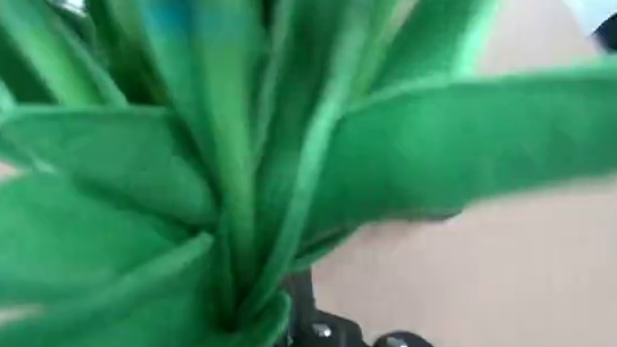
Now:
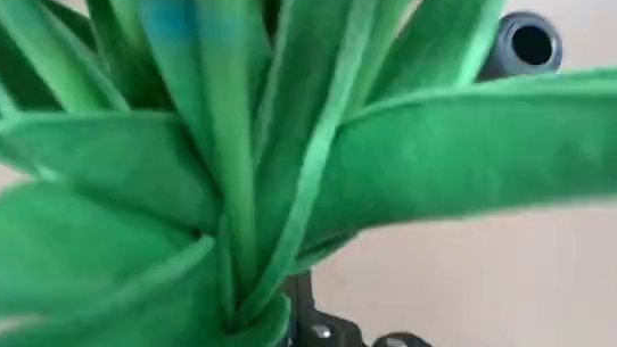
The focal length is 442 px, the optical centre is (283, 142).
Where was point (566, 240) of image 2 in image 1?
out of view
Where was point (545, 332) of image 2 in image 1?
out of view
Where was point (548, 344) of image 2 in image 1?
out of view
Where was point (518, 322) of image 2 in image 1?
out of view
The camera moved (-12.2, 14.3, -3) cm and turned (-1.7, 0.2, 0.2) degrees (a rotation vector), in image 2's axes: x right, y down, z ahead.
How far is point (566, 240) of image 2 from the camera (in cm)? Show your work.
In image 1: out of view, so can't triangulate
Depth by eye ≈ 69.0 cm
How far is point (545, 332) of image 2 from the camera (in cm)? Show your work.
In image 1: out of view, so can't triangulate
Depth by eye ≈ 66.2 cm
